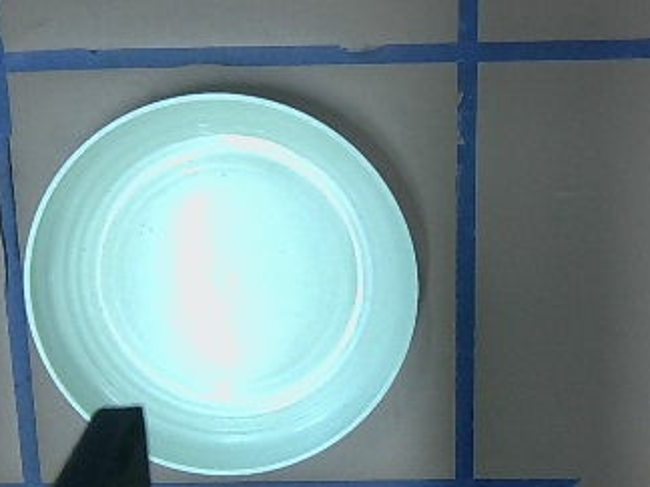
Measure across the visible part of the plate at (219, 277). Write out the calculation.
Real span ≈ 19.8 cm
Edge pixels: (55, 176), (389, 386)
Span in pixels = √((389 - 55)² + (386 - 176)²) = 395 px
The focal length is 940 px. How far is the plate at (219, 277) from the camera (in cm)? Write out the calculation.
Depth = focal length · real span / span in pixels = 940 · 19.8 / 395 = 47.1 cm
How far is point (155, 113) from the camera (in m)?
0.457
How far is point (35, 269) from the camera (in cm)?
47.2
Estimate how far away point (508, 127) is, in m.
0.475
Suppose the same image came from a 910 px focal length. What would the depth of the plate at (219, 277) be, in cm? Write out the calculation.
Depth = focal length · real span / span in pixels = 910 · 19.8 / 395 = 45.6 cm
